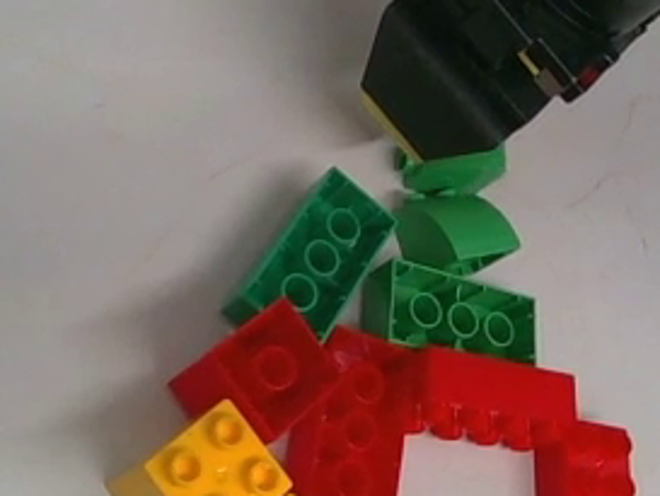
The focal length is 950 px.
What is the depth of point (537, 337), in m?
0.384
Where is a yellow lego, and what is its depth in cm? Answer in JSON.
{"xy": [216, 480], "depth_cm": 25.6}
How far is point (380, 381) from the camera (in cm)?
31.2
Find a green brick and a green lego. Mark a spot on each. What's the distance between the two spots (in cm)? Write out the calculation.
Green brick: pixel (339, 231), depth ≈ 33.5 cm
Green lego: pixel (453, 233), depth ≈ 34.4 cm
Gap in the image plane ≈ 4.1 cm
Depth gap = 34.4 − 33.5 = 0.9 cm
Straight-line distance = √(gap in the image plane² + depth gap²) = √(4.1² + 0.9²) = 4.2 cm
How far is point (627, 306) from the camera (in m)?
0.417
